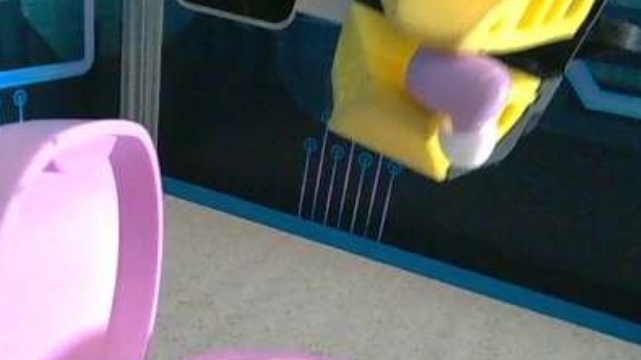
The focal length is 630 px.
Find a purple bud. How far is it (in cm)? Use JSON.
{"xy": [458, 94], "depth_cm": 12.5}
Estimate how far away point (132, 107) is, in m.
0.860
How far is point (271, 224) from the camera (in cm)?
79.8
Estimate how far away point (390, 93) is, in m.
0.135
